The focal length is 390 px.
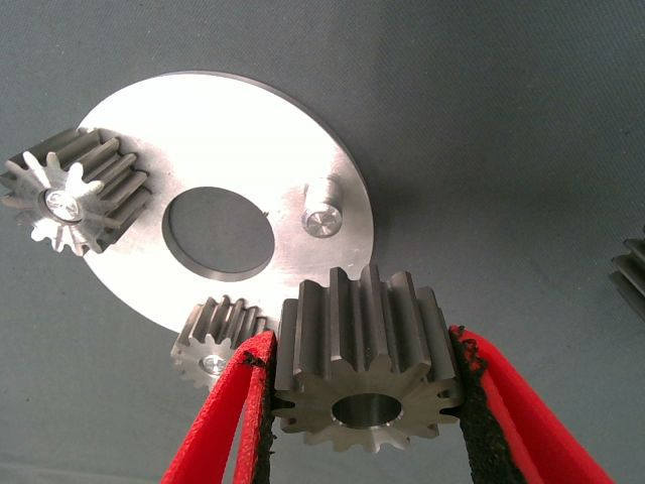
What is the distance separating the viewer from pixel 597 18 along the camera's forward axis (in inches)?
5.03

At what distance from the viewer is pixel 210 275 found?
0.592 feet

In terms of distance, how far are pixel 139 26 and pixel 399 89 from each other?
9.1 centimetres

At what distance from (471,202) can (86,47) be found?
0.155 m

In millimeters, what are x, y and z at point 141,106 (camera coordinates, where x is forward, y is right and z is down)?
(137, -67, -47)

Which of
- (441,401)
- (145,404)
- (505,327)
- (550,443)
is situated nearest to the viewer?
(550,443)

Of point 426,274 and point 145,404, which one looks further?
point 145,404

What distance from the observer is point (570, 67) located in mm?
135

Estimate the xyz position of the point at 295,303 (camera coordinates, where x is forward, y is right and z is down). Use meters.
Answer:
(0.092, -0.008, 0.016)

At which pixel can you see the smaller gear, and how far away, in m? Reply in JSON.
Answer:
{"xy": [367, 359], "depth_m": 0.077}

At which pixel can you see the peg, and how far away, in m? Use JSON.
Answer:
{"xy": [325, 215], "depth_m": 0.134}

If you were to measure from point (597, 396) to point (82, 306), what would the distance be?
29.4 cm

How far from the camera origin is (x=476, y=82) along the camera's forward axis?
0.137 m

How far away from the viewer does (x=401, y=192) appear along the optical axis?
0.522 feet

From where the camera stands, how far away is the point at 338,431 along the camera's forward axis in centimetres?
9.0

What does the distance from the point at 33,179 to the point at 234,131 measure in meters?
0.066

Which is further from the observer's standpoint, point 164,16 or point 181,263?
point 181,263

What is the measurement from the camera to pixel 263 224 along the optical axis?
0.169 m

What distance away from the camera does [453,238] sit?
0.171m
